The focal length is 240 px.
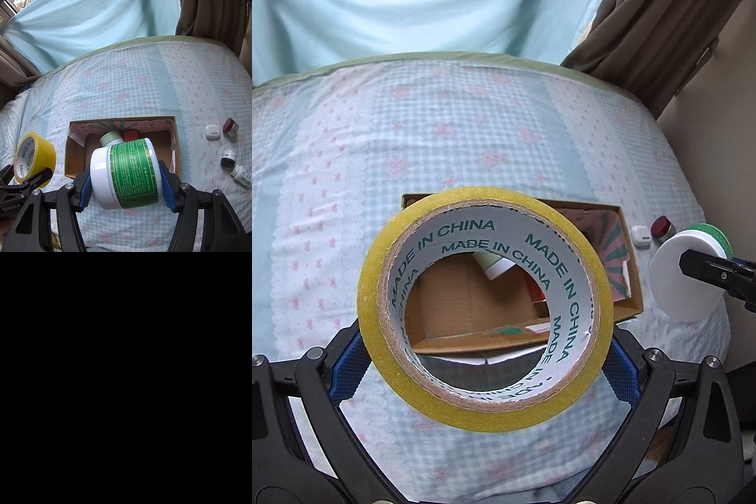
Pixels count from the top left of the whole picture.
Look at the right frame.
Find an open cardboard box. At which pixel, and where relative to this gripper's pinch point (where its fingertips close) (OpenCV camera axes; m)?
(630, 264), offset (0.200, -0.006, 0.193)

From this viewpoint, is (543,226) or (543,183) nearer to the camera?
(543,226)

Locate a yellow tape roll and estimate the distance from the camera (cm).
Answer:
(482, 307), 33.7 cm

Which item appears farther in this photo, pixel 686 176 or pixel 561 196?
pixel 686 176

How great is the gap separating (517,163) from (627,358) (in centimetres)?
40.1

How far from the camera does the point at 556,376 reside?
8.0 centimetres

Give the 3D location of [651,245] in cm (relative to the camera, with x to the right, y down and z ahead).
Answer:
(34.2, -1.0, 47.6)

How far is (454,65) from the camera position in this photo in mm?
455

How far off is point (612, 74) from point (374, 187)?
90.0 cm

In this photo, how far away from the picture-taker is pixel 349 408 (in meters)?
0.23

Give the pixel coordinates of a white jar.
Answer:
(680, 296)

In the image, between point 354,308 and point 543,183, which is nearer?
point 354,308

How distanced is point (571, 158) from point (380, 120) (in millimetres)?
403

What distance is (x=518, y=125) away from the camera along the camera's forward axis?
1.489 ft

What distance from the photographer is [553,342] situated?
0.11 m

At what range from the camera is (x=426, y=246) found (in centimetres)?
9.9

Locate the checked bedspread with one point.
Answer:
(311,194)

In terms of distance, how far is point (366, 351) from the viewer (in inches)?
3.16

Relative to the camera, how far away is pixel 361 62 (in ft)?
1.27

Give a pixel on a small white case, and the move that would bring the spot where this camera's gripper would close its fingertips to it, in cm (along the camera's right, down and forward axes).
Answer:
(641, 236), offset (30.5, -5.7, 31.8)

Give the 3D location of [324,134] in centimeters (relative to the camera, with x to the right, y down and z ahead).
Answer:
(-34.8, -22.5, 32.6)

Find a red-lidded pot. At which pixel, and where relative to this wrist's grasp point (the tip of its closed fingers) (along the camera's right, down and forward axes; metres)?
(663, 228), offset (0.370, -0.074, 0.316)

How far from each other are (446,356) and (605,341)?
181 millimetres
